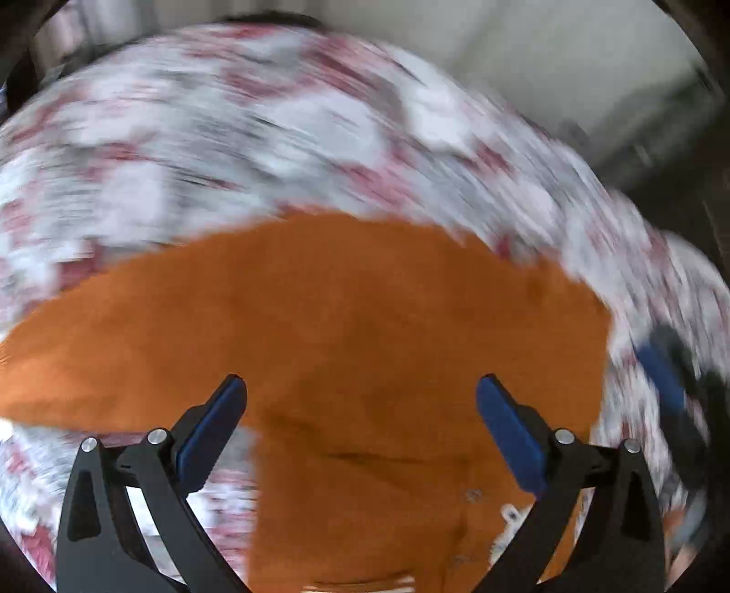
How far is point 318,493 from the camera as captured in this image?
14.1cm

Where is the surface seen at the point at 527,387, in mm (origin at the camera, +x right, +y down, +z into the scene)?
(130, 69, 185)

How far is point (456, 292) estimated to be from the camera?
191mm

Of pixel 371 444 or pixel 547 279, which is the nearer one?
pixel 371 444

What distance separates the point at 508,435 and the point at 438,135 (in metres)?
0.22

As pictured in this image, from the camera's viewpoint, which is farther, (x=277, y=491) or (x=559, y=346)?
(x=559, y=346)

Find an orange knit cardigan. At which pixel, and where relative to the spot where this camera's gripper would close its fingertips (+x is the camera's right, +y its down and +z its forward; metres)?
(347, 319), offset (-0.009, -0.023, 0.036)

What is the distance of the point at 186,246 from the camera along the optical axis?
0.15 m

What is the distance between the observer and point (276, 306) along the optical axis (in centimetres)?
15.9

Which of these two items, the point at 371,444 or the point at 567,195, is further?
the point at 567,195

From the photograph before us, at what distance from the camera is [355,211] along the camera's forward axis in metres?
0.19

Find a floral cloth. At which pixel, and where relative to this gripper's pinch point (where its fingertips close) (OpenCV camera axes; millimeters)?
(228,137), offset (-100, -156, 35)

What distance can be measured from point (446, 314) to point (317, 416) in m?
0.11

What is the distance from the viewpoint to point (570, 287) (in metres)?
0.21

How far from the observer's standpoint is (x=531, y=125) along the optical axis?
258 mm

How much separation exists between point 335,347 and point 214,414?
89mm

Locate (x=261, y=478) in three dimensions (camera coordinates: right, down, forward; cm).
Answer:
(-5.9, 10.4, 13.1)

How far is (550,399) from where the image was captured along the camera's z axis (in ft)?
0.61

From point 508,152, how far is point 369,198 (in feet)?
0.52
